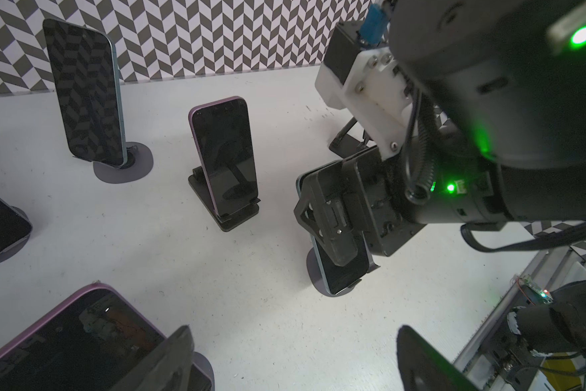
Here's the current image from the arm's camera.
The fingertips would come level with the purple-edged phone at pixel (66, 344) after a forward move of 2 centimeters.
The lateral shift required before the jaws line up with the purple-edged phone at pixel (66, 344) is 13 centimeters to the left.
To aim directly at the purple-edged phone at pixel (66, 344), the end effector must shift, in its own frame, down.
